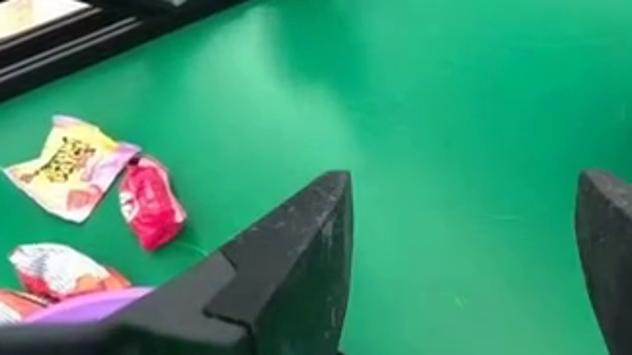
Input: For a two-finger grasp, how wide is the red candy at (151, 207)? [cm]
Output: 3.4cm or so.
